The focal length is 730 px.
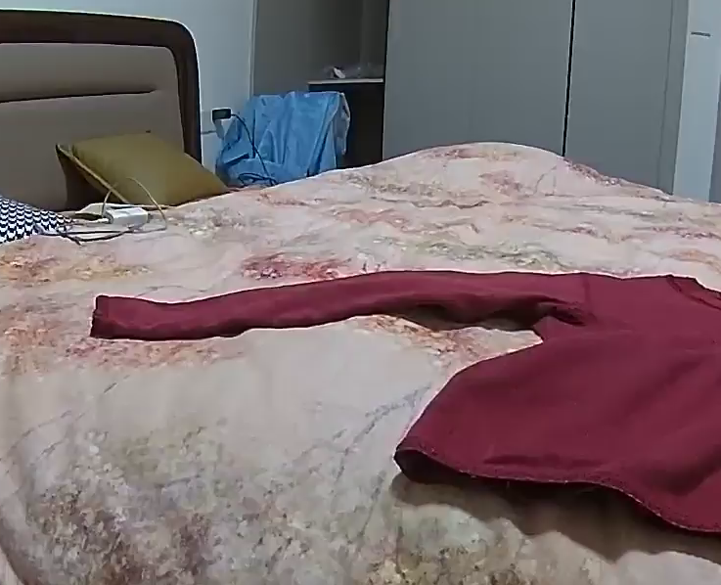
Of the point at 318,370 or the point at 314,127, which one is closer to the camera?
the point at 318,370

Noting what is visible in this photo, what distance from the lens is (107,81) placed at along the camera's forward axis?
2.04m

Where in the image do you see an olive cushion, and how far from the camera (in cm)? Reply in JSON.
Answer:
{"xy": [147, 167], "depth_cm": 195.1}

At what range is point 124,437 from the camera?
430mm

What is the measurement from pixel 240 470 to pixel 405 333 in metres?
0.22

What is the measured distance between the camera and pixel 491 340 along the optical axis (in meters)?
0.57

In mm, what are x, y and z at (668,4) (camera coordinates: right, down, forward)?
(1241, -1316, 2793)

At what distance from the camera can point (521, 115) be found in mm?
3117

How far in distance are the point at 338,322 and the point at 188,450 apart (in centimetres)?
21.3

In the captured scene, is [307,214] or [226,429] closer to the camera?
[226,429]

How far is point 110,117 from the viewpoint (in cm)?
204.4

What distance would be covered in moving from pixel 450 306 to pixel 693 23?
9.157 ft

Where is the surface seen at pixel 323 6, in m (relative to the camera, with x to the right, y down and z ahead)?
(-0.238, -1.496, 3.592)

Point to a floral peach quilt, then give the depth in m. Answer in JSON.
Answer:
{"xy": [284, 466], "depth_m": 0.388}

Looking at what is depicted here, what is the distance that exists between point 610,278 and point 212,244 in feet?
1.70

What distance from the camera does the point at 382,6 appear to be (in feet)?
12.76

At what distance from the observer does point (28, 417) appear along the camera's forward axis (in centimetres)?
46.3

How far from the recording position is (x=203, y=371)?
0.50m

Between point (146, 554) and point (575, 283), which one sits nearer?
point (146, 554)
